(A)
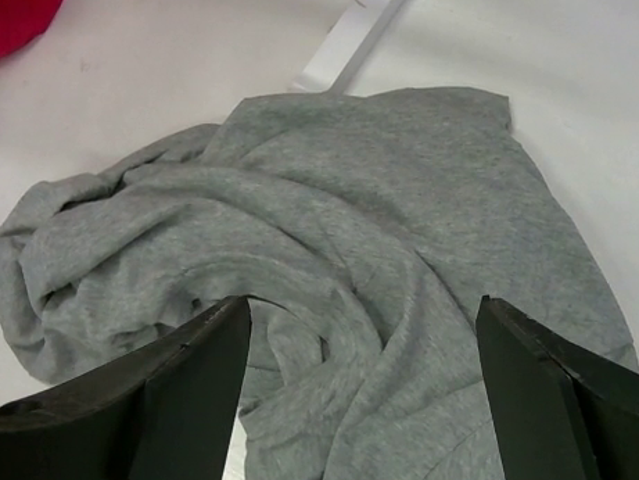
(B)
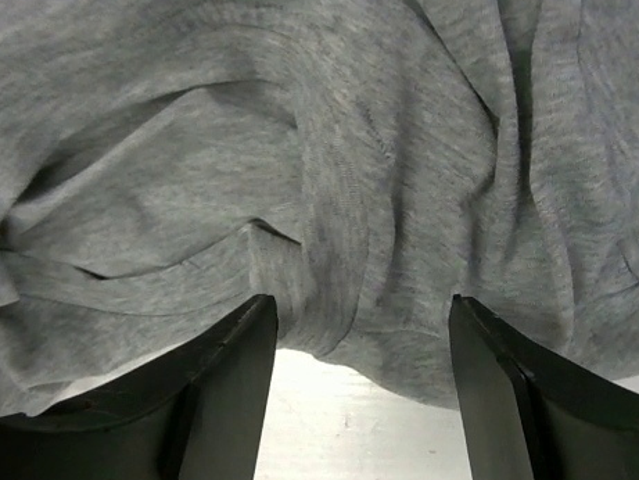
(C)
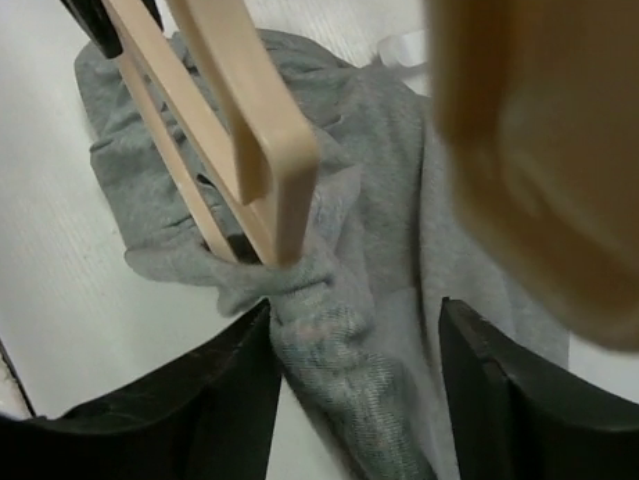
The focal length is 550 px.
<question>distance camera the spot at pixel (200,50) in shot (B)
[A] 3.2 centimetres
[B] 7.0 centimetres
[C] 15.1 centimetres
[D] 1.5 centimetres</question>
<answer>[C]</answer>
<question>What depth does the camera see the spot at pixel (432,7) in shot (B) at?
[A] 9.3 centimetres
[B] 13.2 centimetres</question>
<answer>[B]</answer>
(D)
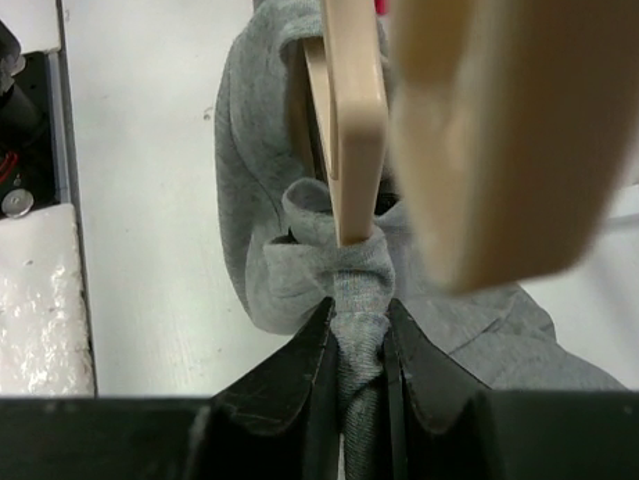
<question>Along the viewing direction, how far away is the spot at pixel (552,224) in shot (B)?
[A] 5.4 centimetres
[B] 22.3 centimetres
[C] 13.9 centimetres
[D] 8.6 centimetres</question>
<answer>[C]</answer>
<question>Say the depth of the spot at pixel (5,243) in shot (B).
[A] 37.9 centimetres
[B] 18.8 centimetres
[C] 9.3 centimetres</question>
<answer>[B]</answer>
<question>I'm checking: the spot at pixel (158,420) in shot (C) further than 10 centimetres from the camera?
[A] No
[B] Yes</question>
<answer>[A]</answer>
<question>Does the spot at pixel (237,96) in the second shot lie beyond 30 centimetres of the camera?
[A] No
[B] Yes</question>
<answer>[A]</answer>
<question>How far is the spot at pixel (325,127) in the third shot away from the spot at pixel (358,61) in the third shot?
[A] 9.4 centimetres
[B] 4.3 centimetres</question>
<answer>[A]</answer>
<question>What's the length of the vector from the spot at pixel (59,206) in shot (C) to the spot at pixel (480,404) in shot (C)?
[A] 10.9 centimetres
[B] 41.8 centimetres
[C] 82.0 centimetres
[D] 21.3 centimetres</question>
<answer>[B]</answer>
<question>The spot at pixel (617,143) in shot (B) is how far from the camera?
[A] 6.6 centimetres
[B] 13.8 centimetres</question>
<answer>[B]</answer>
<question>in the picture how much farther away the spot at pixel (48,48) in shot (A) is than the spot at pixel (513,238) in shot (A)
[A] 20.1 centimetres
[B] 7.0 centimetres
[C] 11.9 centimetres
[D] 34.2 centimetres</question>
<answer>[A]</answer>
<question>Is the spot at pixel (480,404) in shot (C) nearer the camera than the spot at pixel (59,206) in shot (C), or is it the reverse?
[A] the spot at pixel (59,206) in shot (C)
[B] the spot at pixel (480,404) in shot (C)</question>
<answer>[B]</answer>
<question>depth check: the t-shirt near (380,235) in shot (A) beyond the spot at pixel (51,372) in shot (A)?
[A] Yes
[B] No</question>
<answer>[B]</answer>
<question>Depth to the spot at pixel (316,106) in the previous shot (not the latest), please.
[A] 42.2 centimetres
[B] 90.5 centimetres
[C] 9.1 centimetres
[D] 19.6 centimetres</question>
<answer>[A]</answer>
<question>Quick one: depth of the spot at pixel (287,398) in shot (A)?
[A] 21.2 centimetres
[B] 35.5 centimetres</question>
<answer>[B]</answer>
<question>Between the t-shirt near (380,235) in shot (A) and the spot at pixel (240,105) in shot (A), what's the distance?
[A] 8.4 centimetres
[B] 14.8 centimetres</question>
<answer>[B]</answer>
